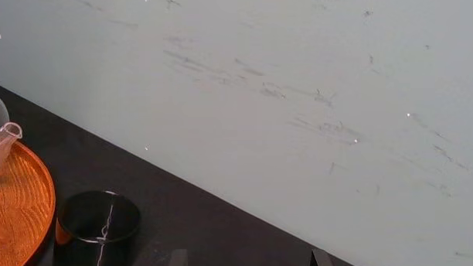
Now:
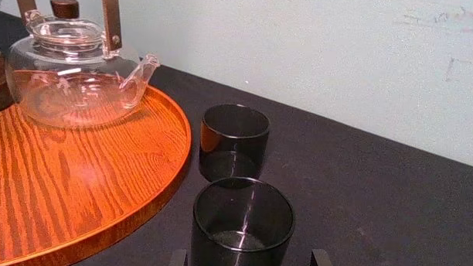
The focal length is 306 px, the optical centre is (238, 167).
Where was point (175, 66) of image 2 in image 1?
[70, 119]
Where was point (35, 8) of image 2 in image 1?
out of view
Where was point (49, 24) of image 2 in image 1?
out of view
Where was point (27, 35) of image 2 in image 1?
out of view
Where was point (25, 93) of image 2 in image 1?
out of view
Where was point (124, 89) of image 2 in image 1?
out of view
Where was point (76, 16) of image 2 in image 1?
out of view
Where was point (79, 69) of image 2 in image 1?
out of view
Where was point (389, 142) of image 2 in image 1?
[277, 231]
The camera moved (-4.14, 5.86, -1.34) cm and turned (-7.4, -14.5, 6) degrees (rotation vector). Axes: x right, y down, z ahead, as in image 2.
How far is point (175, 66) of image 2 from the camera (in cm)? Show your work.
Match in image 1: (70, 119)
Lens distortion: small
Corrected for the turn = (70, 119) rotated by (7.4, 14.5, -6) degrees = (152, 97)
Parallax in y = 97 - 66 = 31 px
Pixels from centre = 97 - 167 = -70 px
Depth = (focal length * move down - pixels from centre * move ahead) / parallax = (306 * 5.86 - (-70) * (-1.34)) / 31 = (1793.16 - 93.8) / 31 = 1699.36 / 31 = 54.8 cm
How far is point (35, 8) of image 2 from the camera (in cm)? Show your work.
Match in image 1: out of view, so can't triangulate
Depth ~ 34.1 cm
